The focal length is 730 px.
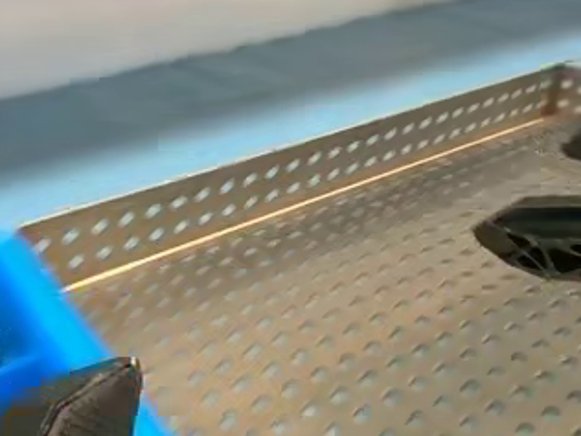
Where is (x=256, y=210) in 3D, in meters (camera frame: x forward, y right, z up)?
(0.411, -0.019, 0.003)

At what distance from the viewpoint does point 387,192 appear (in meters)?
0.43

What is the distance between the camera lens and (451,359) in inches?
11.67

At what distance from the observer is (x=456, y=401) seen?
0.28 m

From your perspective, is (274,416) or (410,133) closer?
(274,416)

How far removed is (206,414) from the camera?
280 millimetres

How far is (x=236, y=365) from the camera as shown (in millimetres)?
301

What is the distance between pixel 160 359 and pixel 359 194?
17.3cm

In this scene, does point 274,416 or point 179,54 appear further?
point 179,54

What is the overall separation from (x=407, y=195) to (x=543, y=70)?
0.576ft

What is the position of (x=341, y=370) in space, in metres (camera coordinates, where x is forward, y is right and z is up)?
(0.293, 0.021, -0.064)

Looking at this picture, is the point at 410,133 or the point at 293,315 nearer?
the point at 293,315

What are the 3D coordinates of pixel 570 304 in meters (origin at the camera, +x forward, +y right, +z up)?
(0.328, 0.130, -0.040)

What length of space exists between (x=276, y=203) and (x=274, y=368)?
0.14 metres

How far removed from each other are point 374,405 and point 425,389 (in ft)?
0.08

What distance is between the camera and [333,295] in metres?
0.34

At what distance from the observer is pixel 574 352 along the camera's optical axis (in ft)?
0.97

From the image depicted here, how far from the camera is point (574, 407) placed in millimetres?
269

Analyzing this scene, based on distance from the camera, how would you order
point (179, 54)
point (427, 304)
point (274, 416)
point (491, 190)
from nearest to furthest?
point (274, 416) → point (427, 304) → point (491, 190) → point (179, 54)

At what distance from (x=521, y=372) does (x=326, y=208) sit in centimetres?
16.4

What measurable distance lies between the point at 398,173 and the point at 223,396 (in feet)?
0.71

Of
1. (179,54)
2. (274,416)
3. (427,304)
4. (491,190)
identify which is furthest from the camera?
(179,54)

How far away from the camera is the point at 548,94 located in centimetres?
53.3
